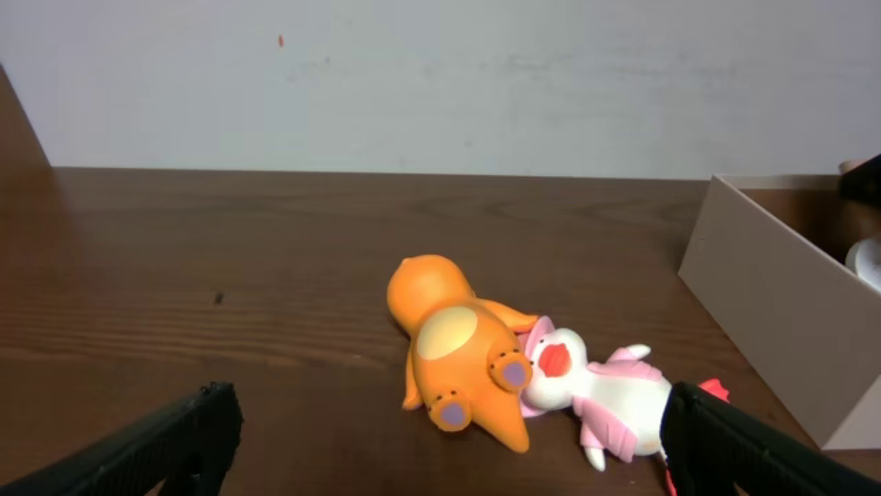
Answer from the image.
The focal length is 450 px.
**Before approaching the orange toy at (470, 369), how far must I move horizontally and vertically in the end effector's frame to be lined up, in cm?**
1.4 to the right, 9.5 down

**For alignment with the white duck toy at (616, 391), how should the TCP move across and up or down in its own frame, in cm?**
9.9 to the right, 11.5 down

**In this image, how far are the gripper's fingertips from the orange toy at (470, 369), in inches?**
6.1

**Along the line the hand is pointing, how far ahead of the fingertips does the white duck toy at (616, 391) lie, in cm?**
12.3

